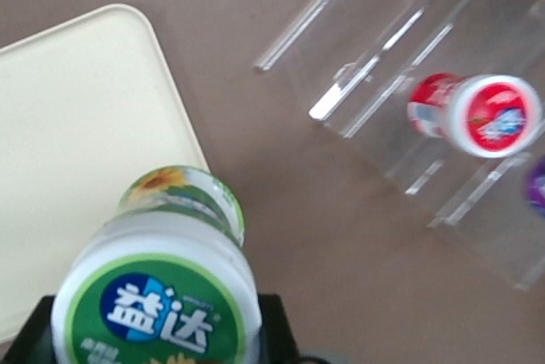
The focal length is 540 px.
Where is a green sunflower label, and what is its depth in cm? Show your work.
Location: (156, 342)
Endpoints: (68, 348), (242, 323)
Apparent span = √((242 − 68)² + (348 − 323)²) = 176 px
Actual span ≈ 4.5 cm
Depth = focal length × actual span / apparent span = 540 × 4.5 / 176 = 13.8 cm
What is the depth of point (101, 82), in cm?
51.4
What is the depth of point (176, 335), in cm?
13.4
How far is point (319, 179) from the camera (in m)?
0.526
